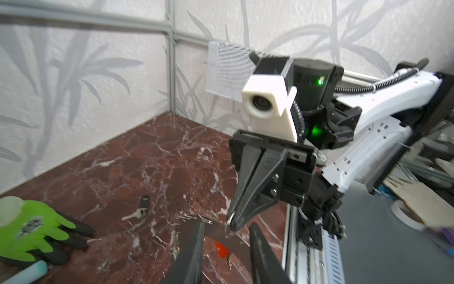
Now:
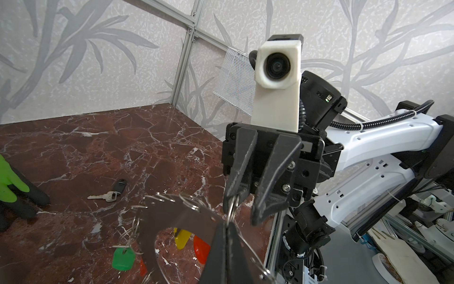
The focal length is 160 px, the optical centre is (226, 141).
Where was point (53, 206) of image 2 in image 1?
[97, 233]
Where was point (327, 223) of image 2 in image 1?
[338, 189]
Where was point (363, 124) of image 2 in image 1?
moved
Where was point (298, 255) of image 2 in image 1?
[315, 222]
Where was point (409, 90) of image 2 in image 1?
[403, 34]
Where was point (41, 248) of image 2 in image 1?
[99, 268]
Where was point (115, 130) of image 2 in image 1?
[127, 152]
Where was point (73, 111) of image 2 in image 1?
[87, 146]
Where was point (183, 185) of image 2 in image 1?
[199, 186]
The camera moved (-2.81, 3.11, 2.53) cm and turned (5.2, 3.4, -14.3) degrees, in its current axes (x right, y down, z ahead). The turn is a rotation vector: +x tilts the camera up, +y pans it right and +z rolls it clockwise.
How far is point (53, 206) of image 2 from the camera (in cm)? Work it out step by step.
In image 1: (97, 233)
Lens distortion: small, but non-square pixels can throw off triangulation
Depth ≈ 31.3 cm
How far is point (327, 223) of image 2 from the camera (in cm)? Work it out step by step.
In image 1: (338, 189)
Lens distortion: small, but non-square pixels can throw off triangulation
Depth ≈ 38.3 cm
